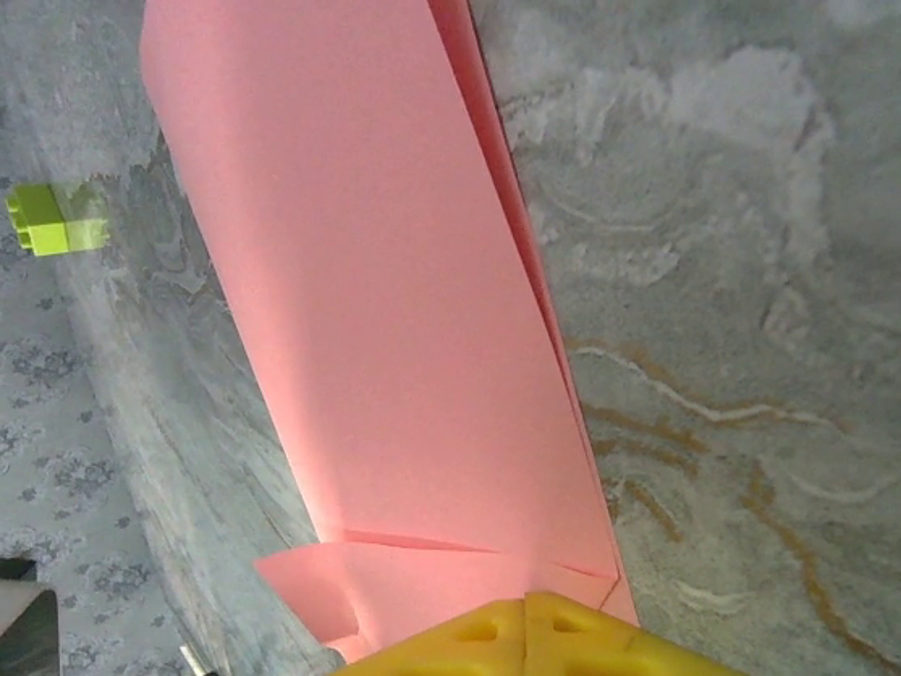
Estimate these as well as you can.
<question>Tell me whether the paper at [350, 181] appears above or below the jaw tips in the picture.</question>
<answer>above</answer>
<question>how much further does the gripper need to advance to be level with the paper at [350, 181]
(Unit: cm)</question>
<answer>about 3.6 centimeters</answer>
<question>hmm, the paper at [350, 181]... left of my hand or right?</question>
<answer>left</answer>
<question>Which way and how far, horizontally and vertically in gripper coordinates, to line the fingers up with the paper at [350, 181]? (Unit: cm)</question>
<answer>2.8 centimeters left / 5.9 centimeters up</answer>
